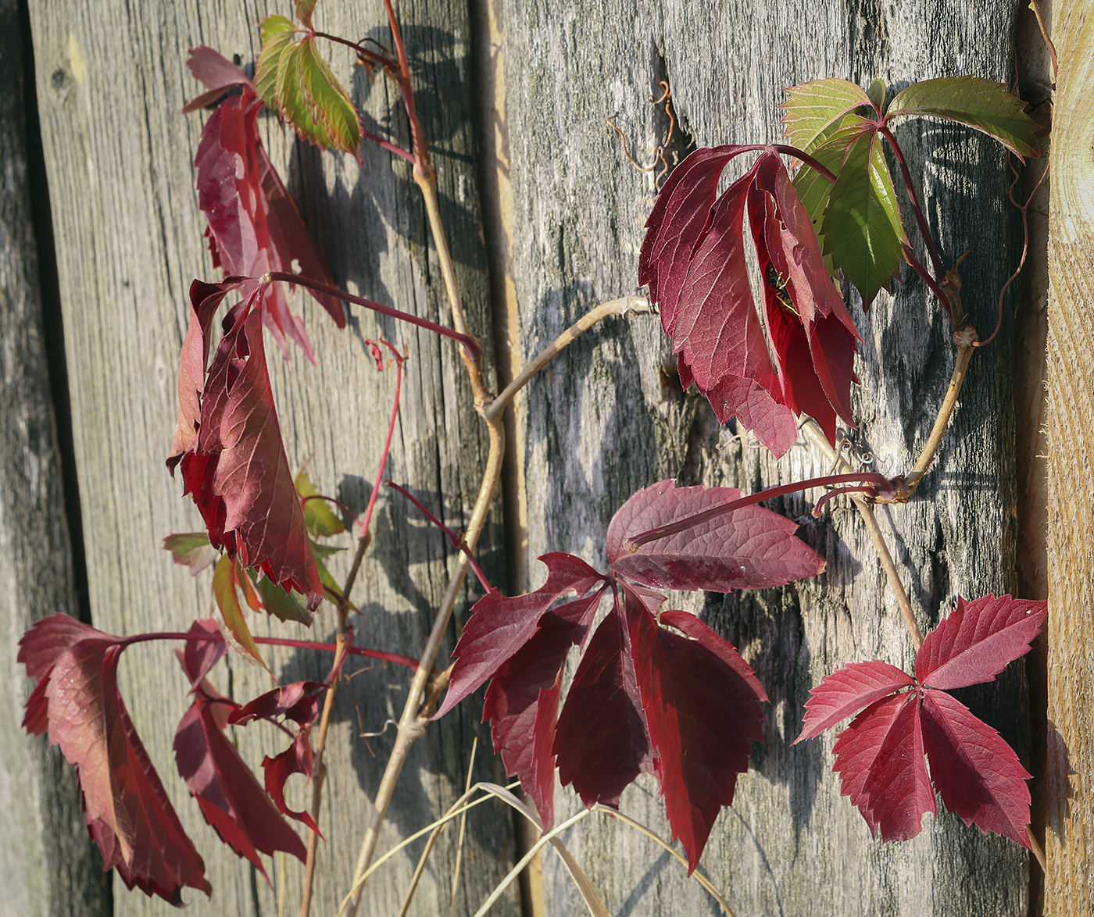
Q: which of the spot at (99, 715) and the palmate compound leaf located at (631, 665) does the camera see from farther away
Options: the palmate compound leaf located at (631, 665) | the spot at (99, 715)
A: the spot at (99, 715)
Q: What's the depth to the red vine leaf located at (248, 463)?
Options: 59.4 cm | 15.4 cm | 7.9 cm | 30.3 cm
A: 30.3 cm
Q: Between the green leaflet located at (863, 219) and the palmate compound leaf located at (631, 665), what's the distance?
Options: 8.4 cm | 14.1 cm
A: 14.1 cm
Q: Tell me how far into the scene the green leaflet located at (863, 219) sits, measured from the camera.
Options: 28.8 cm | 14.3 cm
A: 28.8 cm
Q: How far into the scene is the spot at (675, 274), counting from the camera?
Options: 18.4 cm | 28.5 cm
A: 28.5 cm
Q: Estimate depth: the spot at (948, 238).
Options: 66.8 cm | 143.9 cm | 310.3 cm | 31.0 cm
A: 31.0 cm
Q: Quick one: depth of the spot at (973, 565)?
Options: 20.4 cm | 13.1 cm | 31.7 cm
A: 31.7 cm
